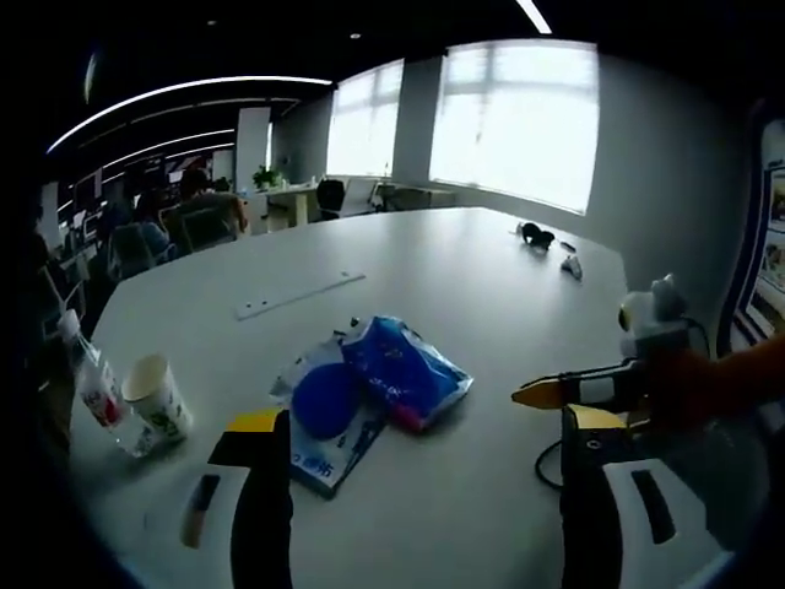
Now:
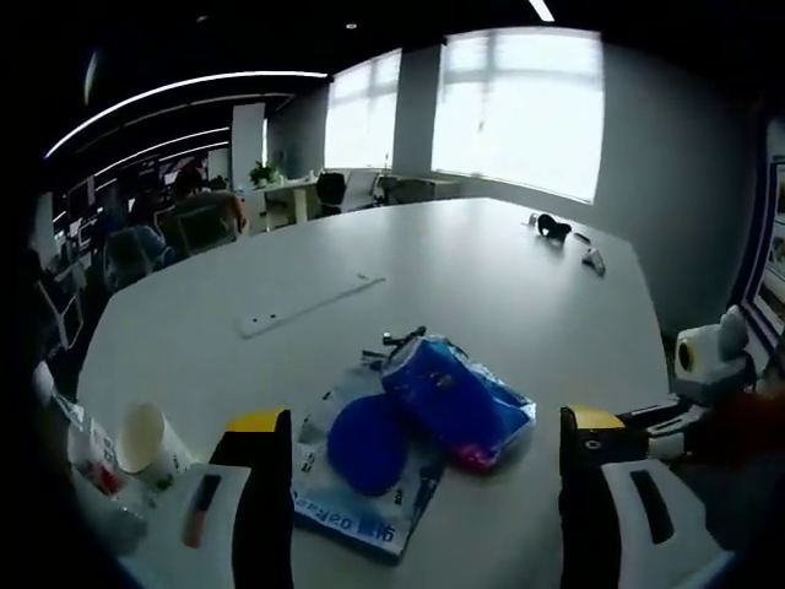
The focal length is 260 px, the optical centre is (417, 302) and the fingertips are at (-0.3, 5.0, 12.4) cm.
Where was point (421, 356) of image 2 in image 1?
[374, 331]
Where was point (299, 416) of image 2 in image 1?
[274, 375]
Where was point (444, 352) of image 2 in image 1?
[394, 330]
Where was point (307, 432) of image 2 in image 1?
[278, 387]
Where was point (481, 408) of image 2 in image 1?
[422, 377]
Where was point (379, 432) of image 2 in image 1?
[335, 391]
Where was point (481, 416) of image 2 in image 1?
[421, 384]
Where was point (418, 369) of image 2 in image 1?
[372, 342]
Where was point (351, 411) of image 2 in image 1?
[315, 374]
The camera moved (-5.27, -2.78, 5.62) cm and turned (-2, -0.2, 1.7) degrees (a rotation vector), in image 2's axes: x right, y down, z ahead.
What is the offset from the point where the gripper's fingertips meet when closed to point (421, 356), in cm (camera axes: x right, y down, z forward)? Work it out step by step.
In image 1: (374, 331)
Lens distortion: small
Corrected for the turn = (374, 331) rotated by (2, 0.2, -1.7) degrees = (376, 323)
Parallax in x = 376 - 421 = -45 px
Pixels from centre = 376 - 417 = -41 px
Depth = (focal length × move right - pixels from centre × move ahead) / parallax = (260 × (-5.27) - (-41) × 5.62) / (-45) = (-1370.2 - (-230.42)) / (-45) = -1139.78 / (-45) = 25.3 cm
Right of the camera = (x - centre x) × depth / focal length = (421 - 417) × 25.3 / 260 = 0.4 cm
Down from the camera = (y - centre y) × depth / focal length = (356 - 302) × 25.3 / 260 = 5.3 cm
Offset = (right, down, depth) - fingertips = (0.4, 5.3, 25.3) - (-0.3, 5.0, 12.4) = (0.7, 0.3, 12.9) cm
Between the fingers? no
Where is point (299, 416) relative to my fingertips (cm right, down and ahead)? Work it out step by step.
In image 1: (274, 375)
Lens distortion: too large to triangulate
Depth ≈ 23.3 cm
Right of the camera ≈ -12.3 cm
Down from the camera ≈ 11.9 cm
Offset = (right, down, depth) - fingertips = (-12.3, 11.9, 23.3) - (-0.3, 5.0, 12.4) = (-12.0, 6.9, 10.9) cm
Between the fingers? no
